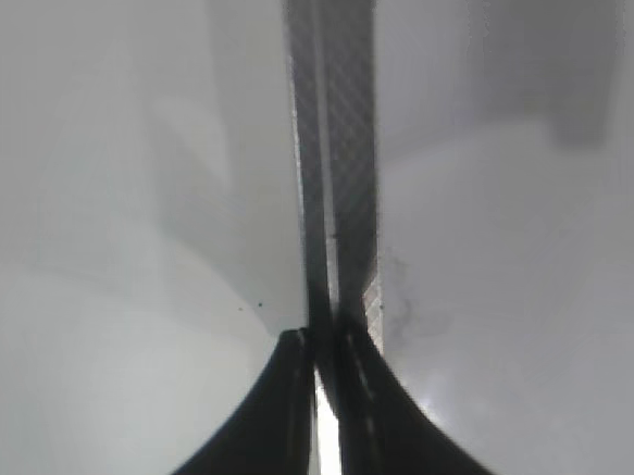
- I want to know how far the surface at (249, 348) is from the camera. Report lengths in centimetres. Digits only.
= 13
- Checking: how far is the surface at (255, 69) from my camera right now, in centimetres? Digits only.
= 11
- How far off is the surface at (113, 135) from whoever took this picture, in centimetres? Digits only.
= 11
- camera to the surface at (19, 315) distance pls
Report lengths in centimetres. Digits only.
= 13
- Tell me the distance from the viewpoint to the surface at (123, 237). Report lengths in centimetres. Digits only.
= 12
